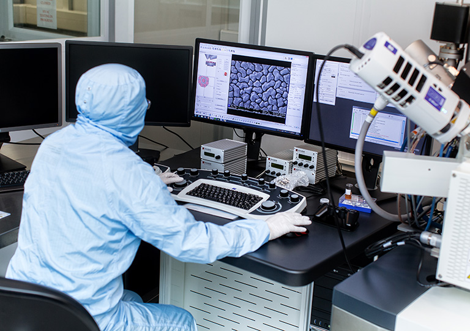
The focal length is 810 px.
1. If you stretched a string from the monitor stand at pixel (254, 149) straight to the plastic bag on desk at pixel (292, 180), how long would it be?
0.45m
